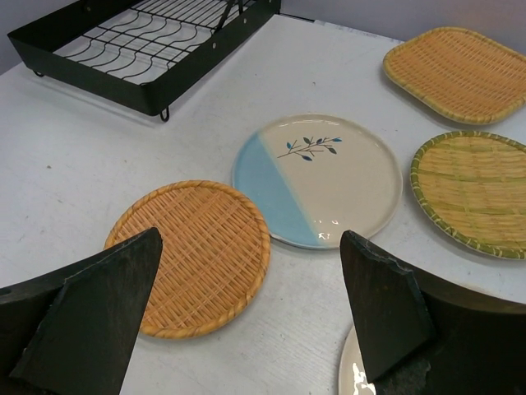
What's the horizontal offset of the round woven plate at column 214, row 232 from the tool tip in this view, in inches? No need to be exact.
Just about 2 in left.

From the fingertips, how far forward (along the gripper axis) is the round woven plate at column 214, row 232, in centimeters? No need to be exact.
12 cm in the pointing direction.

